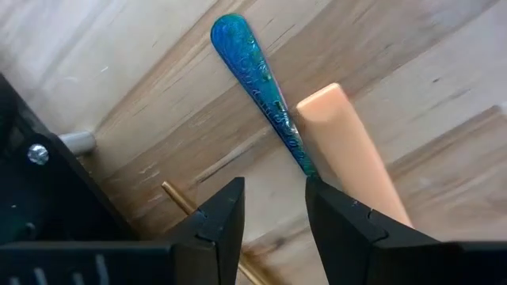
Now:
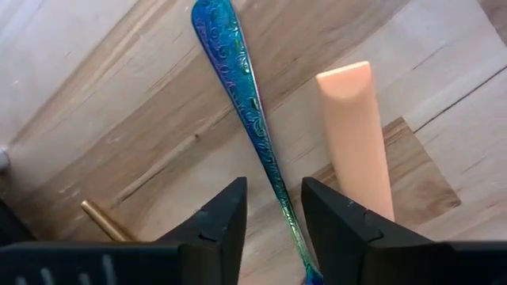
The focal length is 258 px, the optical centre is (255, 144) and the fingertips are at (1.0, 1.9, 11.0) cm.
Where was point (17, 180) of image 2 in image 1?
[101, 161]
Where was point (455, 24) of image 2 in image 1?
out of view
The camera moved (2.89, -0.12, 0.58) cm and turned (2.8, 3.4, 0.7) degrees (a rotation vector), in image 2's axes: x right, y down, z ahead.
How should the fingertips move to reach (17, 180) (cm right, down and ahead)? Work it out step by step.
Same point in image 1: (101, 161)
Lens distortion: small
Corrected for the turn = (101, 161) rotated by (-2.8, -3.4, -0.7) degrees = (79, 177)
Disparity in x = 79 - 17 = 62 px
Pixels from centre = 79 - 255 = -176 px
Depth = (focal length * move right - pixels from centre * move ahead) / disparity = (258 * 2.89 - (-176) * 0.58) / 62 = (745.62 - (-102.08)) / 62 = 847.7 / 62 = 13.7 cm
Right of the camera: about -12.9 cm
Down from the camera: about 2.0 cm
Offset = (right, down, depth) - fingertips = (-12.9, 2.0, 13.7) - (1.0, 1.9, 11.0) = (-13.9, 0.1, 2.7) cm
Would the fingertips close on that exact spot? no
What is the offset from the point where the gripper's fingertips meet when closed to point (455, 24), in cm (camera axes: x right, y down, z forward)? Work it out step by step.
Same point in image 1: out of view, so can't triangulate
Depth: about 9.3 cm
Right of the camera: about 7.3 cm
Down from the camera: about -4.4 cm
Offset = (right, down, depth) - fingertips = (7.3, -4.4, 9.3) - (1.0, 1.9, 11.0) = (6.3, -6.3, -1.7) cm
Would the fingertips close on that exact spot? no
